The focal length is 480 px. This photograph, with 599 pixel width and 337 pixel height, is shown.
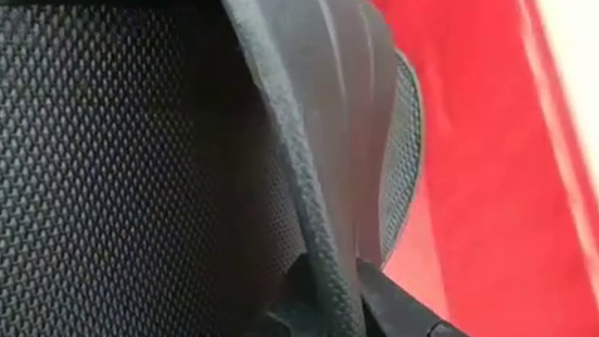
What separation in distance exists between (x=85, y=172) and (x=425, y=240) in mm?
336

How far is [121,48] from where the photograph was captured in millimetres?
114

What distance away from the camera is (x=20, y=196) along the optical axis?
112 mm

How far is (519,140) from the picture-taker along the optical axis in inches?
11.13

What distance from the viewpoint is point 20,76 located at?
4.23 inches

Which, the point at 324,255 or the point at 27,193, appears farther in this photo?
the point at 27,193

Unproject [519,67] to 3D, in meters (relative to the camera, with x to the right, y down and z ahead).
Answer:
(0.127, -0.058, 0.282)

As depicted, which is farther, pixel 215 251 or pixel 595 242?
pixel 595 242

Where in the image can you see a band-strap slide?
[113,185]

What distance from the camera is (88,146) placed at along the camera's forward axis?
11.6 centimetres

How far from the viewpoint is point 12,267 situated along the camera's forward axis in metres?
0.11

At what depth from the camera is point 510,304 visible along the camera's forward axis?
29.8cm

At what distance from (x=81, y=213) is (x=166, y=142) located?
1.07 inches

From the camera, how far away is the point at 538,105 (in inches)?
10.36

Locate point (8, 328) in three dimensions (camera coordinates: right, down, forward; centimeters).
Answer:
(-6.9, 3.8, 11.2)

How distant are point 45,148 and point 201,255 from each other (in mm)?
48

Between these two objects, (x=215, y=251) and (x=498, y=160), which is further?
(x=498, y=160)
